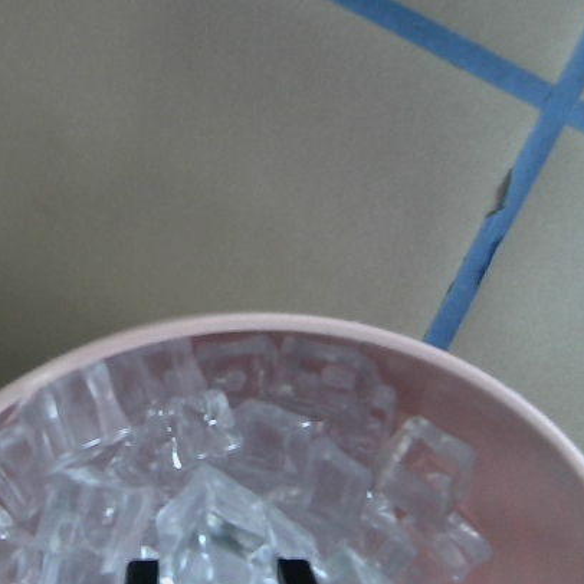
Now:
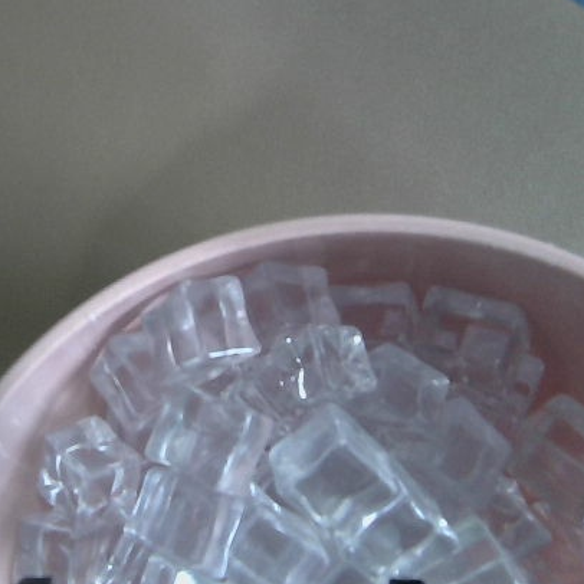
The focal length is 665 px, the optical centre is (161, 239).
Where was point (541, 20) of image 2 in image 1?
[369, 56]
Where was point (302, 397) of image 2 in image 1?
[177, 467]
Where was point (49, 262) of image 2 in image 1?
out of view
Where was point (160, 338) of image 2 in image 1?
[37, 429]
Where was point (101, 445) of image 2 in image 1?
[2, 532]
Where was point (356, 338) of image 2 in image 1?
[221, 398]
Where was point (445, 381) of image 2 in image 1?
[307, 423]
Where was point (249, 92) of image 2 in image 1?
[104, 157]
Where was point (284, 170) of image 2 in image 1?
[148, 227]
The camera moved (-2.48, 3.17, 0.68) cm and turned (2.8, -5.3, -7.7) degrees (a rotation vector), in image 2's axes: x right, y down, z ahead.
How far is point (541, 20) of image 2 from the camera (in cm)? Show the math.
Match in image 1: (369, 56)
Lens distortion: small
With the camera's turn undone = (369, 56) rotated by (-2.8, 5.3, 7.7) degrees = (457, 119)
Shift in y = 119 - 20 = 99 px
Pixels from centre = 119 - 239 = -120 px
Depth = (focal length * move down - pixels from centre * move ahead) / shift = (665 * 3.17 - (-120) * 0.68) / 99 = (2108.05 - (-81.6)) / 99 = 2189.65 / 99 = 22.1 cm
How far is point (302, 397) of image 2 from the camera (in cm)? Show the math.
Match in image 1: (177, 467)
Lens distortion: small
With the camera's turn undone = (177, 467) rotated by (-2.8, 5.3, 7.7) degrees = (206, 509)
Shift in y = 509 - 397 = 112 px
Pixels from centre = 509 - 239 = 270 px
Depth = (focal length * move down - pixels from centre * move ahead) / shift = (665 * 3.17 - 270 * 0.68) / 112 = (2108.05 - 183.6) / 112 = 1924.45 / 112 = 17.2 cm
